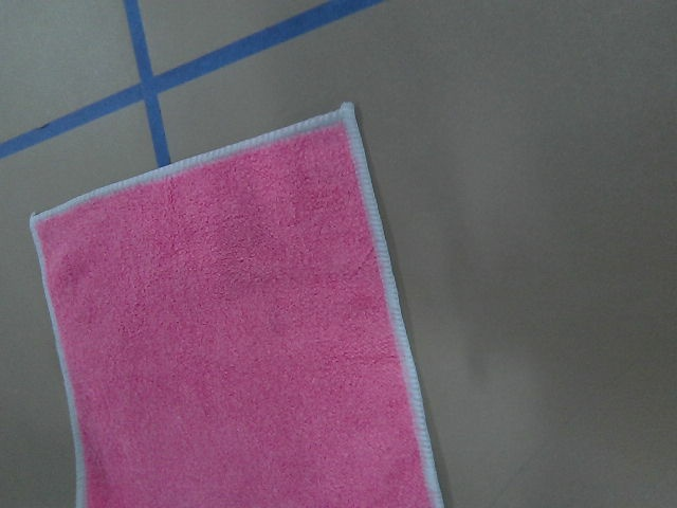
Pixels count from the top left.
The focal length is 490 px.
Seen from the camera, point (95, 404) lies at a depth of 13 inches.
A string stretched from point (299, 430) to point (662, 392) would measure 7 inches.
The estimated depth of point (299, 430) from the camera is 10 inches.
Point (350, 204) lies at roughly 9 inches from the camera.
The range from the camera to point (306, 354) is 10 inches.
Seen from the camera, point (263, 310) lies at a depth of 10 inches.
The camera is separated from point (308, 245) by 10 inches.
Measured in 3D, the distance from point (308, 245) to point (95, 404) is 8 inches.
